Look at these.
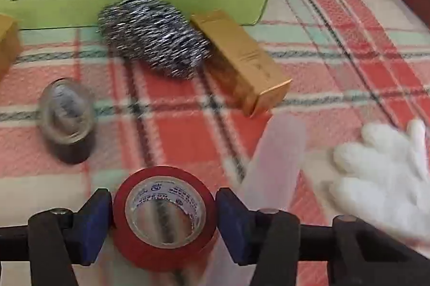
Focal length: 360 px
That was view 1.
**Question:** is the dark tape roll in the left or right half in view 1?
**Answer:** left

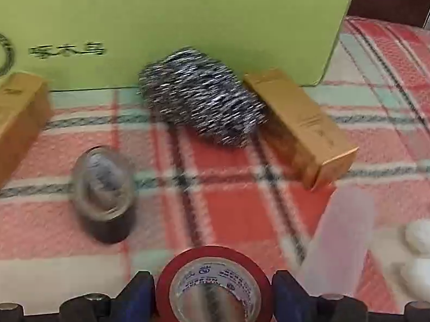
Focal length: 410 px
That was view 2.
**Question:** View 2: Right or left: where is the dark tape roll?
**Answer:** left

